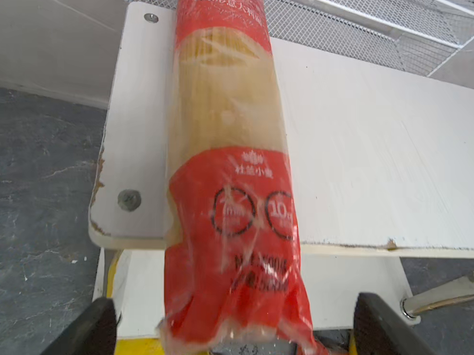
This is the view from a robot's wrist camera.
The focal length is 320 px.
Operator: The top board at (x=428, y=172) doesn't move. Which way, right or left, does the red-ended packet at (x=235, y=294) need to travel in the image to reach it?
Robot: right
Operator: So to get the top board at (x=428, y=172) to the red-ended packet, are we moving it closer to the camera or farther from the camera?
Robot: closer
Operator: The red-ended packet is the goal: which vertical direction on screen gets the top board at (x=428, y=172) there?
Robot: down
